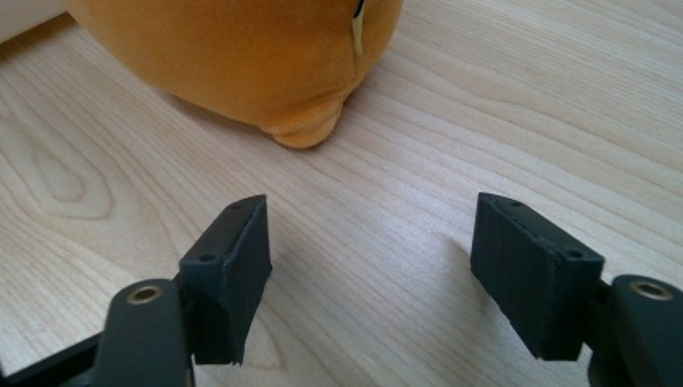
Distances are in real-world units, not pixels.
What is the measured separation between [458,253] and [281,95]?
73mm

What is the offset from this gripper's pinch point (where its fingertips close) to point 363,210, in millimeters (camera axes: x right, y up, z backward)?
(-1, 1, -7)

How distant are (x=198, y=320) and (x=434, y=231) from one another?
7.7cm

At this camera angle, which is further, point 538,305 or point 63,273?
point 63,273

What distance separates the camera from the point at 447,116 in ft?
0.46

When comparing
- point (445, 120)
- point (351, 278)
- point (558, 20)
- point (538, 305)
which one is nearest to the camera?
point (538, 305)

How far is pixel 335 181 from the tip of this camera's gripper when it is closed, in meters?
0.02

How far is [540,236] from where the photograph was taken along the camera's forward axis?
0.07 m

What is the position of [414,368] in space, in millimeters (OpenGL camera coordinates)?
(20, -48, -95)

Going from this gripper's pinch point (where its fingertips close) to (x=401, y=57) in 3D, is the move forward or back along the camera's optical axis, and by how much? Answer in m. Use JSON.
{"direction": "forward", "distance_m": 0.045}

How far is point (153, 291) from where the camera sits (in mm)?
62

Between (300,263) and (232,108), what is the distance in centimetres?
5.3

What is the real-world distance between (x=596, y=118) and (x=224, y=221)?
5.77 inches

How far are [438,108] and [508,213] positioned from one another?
74 mm

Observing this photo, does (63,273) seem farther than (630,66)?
No

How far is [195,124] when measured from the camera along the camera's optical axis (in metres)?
0.14

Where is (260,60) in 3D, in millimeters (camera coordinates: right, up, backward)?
(-21, 35, -91)

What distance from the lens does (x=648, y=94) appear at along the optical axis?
0.477ft

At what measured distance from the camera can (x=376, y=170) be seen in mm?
127

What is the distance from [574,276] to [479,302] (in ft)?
0.15

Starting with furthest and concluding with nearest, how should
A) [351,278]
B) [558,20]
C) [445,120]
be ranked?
[558,20]
[445,120]
[351,278]

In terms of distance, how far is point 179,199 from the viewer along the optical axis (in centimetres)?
12.2

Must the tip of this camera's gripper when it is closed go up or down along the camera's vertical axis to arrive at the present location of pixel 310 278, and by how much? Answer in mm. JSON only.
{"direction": "down", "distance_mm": 19}

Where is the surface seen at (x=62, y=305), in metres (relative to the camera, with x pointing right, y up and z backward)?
(-0.083, -0.033, -0.104)

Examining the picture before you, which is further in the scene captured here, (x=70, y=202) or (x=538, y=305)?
(x=70, y=202)

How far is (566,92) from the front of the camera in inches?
5.74

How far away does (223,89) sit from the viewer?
10.1 cm
